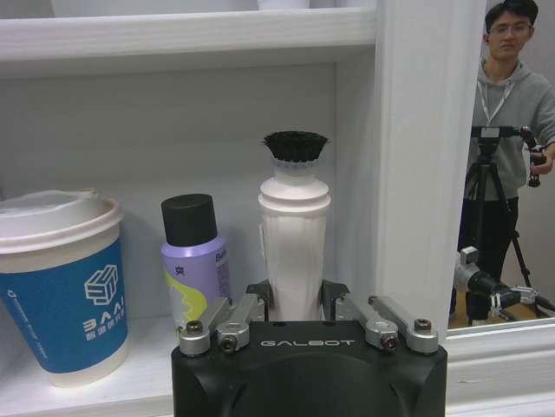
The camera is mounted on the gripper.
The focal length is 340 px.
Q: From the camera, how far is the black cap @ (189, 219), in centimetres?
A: Depth: 22.1 centimetres.
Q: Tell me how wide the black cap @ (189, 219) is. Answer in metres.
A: Approximately 0.033 metres.
